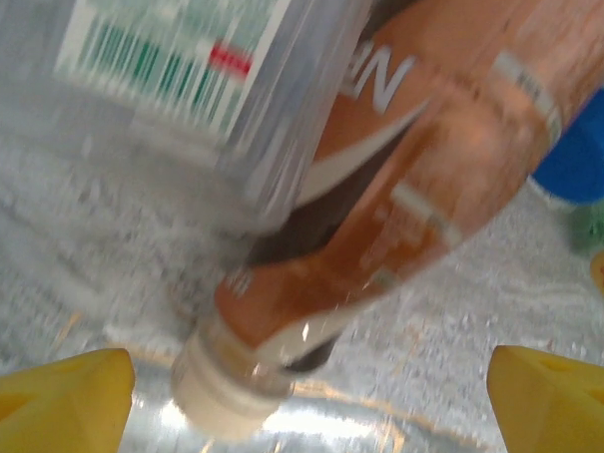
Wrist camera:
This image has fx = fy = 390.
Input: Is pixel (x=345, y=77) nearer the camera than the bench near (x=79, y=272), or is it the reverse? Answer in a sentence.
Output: Pixel (x=345, y=77) is closest.
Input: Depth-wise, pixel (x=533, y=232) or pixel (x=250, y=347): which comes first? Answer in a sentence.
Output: The nearer one is pixel (x=250, y=347).
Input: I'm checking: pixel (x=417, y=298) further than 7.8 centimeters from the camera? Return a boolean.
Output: True
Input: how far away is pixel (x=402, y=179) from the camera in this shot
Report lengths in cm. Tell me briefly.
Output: Approximately 8.0 centimeters.
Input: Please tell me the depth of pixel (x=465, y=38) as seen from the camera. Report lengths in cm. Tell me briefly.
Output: 7.4 centimeters from the camera.
